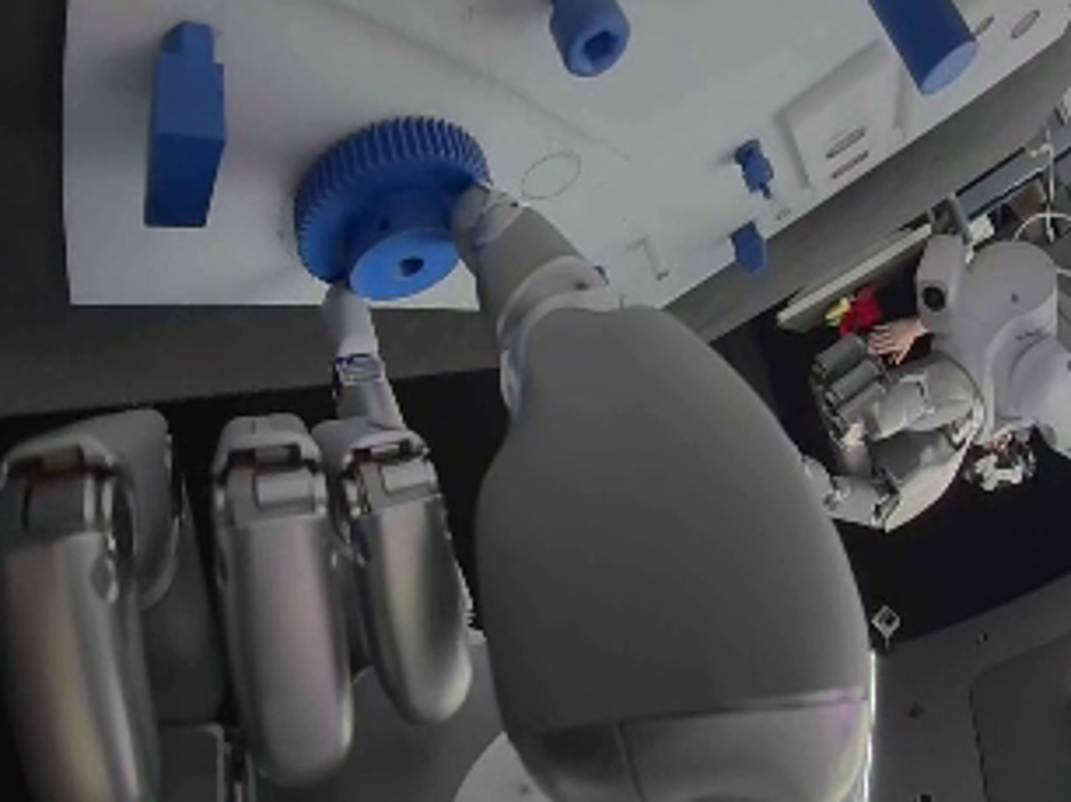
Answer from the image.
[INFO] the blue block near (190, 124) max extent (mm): 30
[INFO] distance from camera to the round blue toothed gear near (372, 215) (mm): 121
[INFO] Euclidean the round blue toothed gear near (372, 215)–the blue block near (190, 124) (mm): 61
